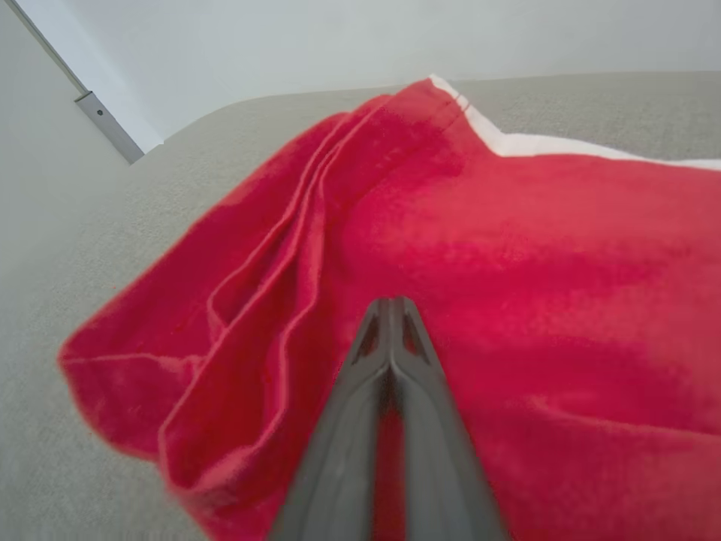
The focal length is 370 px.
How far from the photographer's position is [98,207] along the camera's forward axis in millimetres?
400

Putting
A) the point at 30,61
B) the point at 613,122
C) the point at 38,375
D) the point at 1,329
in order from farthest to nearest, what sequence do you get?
the point at 30,61 → the point at 1,329 → the point at 38,375 → the point at 613,122

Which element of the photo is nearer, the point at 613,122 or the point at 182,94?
the point at 613,122

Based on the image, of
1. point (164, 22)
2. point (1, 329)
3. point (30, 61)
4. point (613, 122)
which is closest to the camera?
point (613, 122)

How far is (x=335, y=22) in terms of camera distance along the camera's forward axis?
51.9cm

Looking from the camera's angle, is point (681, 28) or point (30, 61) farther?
point (30, 61)

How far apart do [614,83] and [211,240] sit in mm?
238

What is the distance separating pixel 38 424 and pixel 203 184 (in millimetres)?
186

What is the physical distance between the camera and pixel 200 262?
0.139 m

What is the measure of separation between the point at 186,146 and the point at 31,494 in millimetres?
341

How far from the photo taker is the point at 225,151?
0.349 m

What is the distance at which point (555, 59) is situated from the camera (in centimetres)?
40.3

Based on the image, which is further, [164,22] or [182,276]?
[164,22]

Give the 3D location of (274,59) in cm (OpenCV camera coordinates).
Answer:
(-13.2, -32.7, 61.7)

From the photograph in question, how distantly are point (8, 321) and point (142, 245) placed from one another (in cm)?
13.5

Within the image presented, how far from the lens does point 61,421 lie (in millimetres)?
191

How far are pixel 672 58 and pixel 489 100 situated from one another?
0.873ft

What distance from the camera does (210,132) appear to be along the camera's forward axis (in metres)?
0.426

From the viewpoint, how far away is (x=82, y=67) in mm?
909

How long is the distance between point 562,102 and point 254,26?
54.2 centimetres

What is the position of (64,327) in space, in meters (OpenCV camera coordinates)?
(-0.185, 0.037, 0.248)

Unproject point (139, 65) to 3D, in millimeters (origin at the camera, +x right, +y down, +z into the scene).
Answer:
(-438, -406, 807)

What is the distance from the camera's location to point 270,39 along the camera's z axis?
23.43 inches
